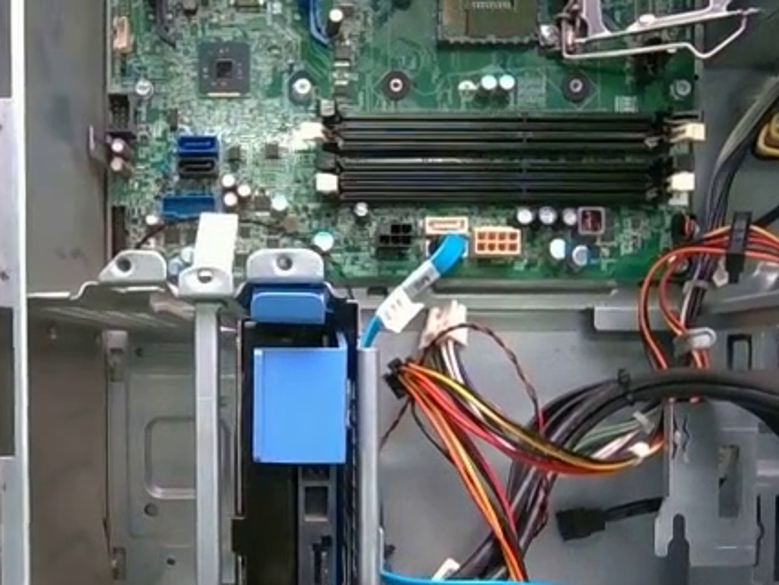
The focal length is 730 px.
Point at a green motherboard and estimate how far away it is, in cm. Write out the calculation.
Location: (311, 85)
Edge pixels: (110, 110), (692, 110)
Apparent size = 692 - 110 = 582 px
Real size ≈ 24.1 cm
Depth = focal length × real size / apparent size = 730 × 24.1 / 582 = 30.2 cm
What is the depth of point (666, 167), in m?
0.286
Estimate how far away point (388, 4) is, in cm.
30.0
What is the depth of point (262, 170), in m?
0.302
